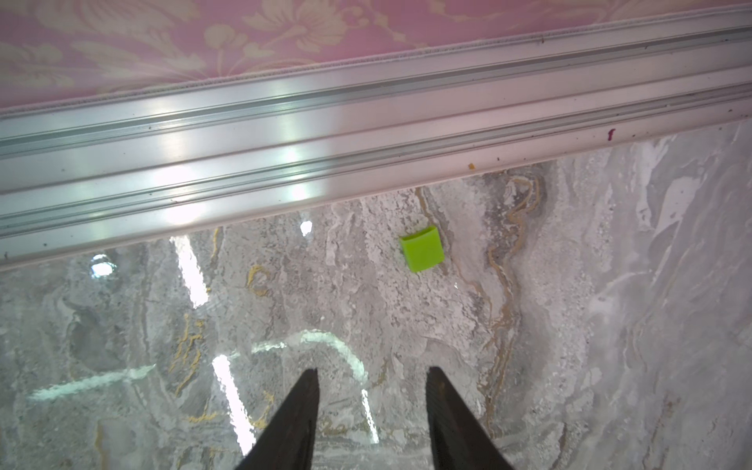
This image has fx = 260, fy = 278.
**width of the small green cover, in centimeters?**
1.9 cm.

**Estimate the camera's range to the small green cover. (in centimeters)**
12.9 cm.

